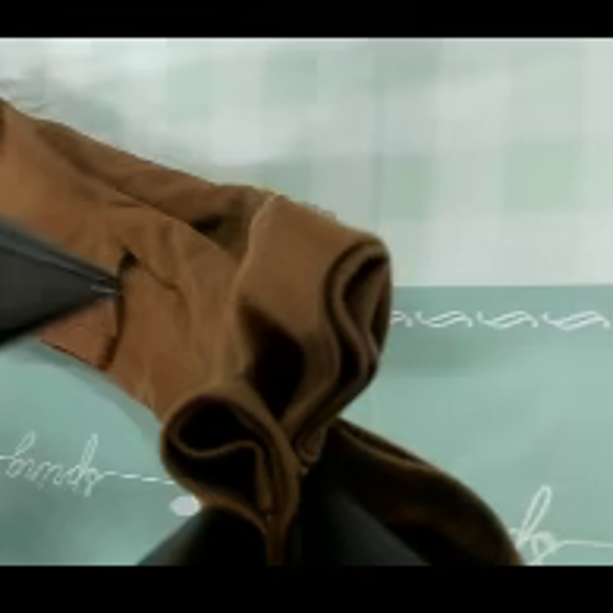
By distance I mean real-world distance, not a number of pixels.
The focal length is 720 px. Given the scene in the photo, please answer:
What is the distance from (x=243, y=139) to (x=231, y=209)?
5.3 centimetres

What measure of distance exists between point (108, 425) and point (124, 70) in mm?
268

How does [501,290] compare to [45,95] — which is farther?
[45,95]

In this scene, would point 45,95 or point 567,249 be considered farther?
point 45,95

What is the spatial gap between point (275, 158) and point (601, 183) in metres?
0.203

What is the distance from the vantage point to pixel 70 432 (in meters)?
0.536

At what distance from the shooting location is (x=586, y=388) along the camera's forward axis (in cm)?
38.6

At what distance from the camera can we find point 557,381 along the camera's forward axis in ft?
1.287

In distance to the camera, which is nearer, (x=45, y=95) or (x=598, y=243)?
(x=598, y=243)

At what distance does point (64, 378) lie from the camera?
54.2cm

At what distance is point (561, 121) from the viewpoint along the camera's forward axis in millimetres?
407

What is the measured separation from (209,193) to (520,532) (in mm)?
286

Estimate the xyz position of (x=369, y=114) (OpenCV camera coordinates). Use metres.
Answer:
(0.039, -0.120, 0.458)

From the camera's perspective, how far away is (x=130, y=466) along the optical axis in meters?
0.510

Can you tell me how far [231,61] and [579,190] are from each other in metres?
0.251

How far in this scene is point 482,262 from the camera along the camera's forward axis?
16.48 inches

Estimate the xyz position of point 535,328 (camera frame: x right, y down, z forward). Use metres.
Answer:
(0.125, 0.012, 0.400)

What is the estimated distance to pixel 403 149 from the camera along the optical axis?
0.446 m

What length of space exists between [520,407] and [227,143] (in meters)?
0.262

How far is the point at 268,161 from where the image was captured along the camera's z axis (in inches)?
19.22

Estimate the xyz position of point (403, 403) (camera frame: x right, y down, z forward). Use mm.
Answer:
(58, 58, 428)
